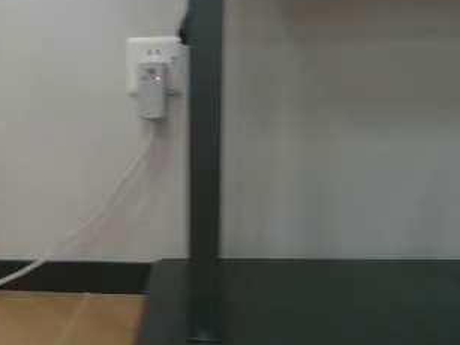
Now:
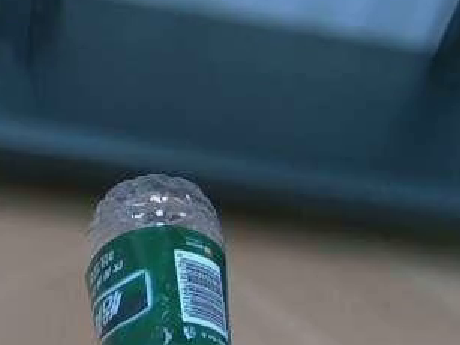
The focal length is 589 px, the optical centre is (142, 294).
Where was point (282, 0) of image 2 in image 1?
[392, 243]
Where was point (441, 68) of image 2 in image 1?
out of view
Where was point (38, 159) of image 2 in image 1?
out of view
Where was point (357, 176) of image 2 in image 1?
out of view
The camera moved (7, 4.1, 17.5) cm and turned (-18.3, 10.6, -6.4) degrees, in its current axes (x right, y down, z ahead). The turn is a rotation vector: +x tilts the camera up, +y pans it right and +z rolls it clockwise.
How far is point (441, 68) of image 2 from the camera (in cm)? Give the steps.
Same point in image 1: out of view, so can't triangulate
Depth: about 73.3 cm
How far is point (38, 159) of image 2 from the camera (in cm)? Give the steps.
Same point in image 1: out of view, so can't triangulate
Depth: about 45.6 cm
